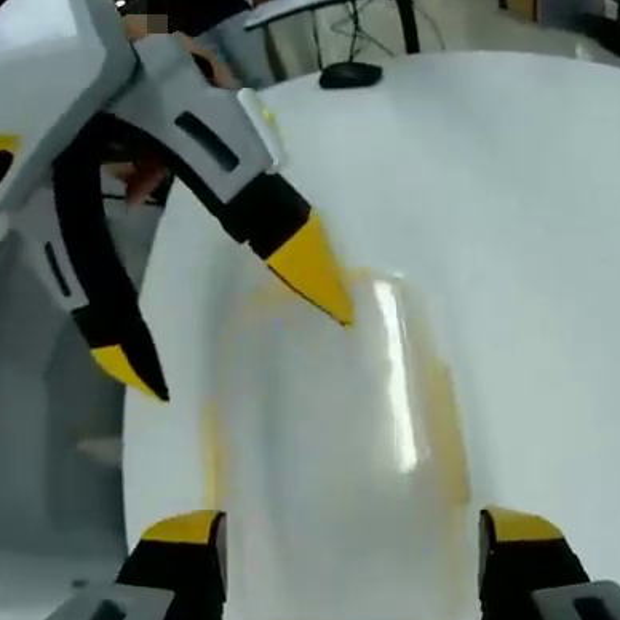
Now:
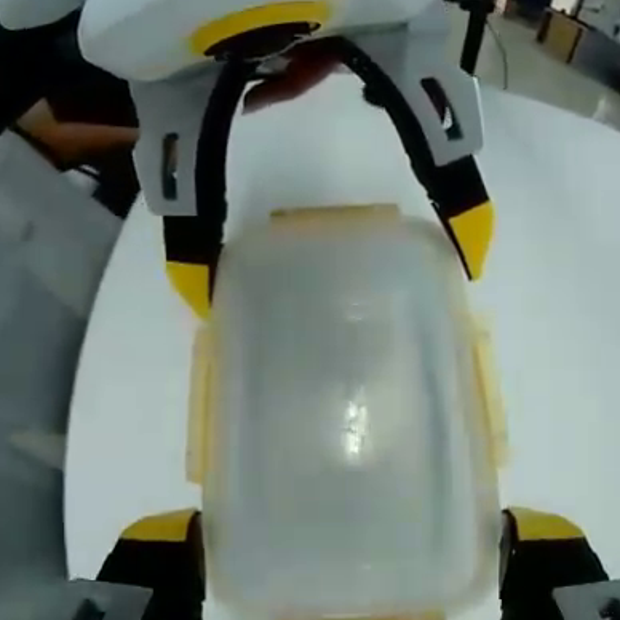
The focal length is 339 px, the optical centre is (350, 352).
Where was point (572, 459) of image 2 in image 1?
[507, 248]
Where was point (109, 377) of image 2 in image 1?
[166, 281]
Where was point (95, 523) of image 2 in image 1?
hidden
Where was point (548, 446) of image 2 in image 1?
[481, 241]
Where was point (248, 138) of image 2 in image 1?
hidden
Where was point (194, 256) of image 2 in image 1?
moved
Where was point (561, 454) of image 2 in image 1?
[495, 246]
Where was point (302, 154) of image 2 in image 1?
[282, 131]
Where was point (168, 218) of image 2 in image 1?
moved
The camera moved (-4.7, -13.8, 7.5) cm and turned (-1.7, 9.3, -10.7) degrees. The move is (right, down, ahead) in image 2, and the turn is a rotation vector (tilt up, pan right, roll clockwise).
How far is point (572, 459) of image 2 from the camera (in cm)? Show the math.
In image 1: (507, 248)
Lens distortion: too large to triangulate
Depth ≈ 17.8 cm
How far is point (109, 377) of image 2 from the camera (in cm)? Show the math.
In image 1: (166, 281)
Lens distortion: too large to triangulate
Depth ≈ 19.5 cm
